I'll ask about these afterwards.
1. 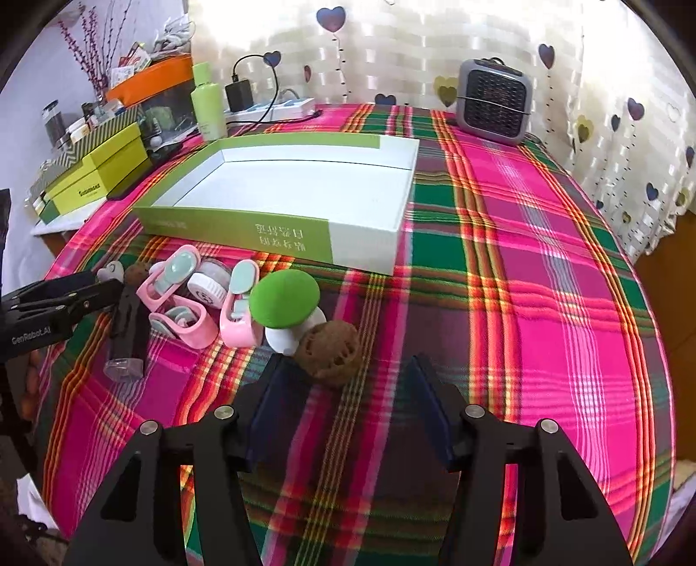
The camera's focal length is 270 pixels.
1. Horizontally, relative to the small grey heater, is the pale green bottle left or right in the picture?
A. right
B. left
B
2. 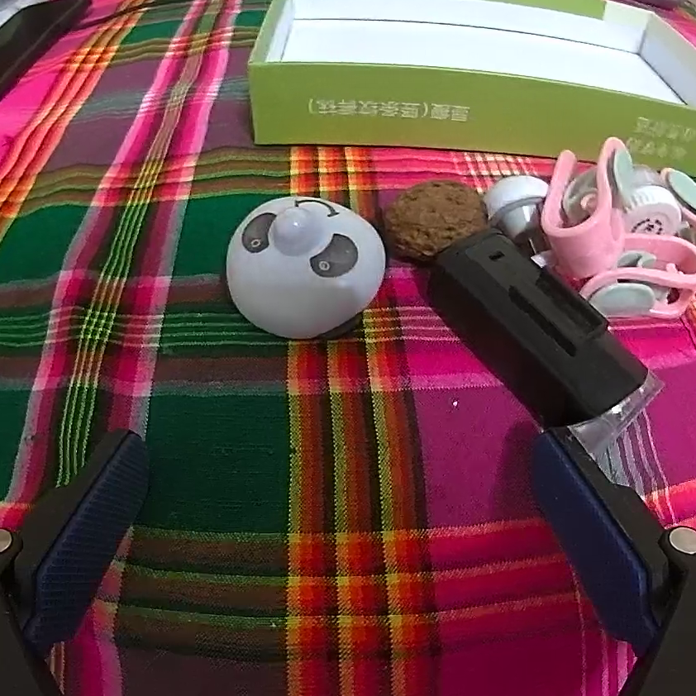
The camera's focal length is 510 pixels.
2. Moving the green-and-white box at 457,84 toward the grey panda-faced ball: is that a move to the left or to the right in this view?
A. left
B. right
A
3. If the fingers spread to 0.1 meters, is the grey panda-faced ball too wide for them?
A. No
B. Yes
A
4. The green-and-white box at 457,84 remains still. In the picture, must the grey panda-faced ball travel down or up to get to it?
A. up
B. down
A
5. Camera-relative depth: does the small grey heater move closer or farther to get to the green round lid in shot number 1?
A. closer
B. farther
A
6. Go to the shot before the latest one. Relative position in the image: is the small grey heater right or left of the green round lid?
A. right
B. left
A
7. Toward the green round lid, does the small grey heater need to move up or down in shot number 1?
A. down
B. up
A
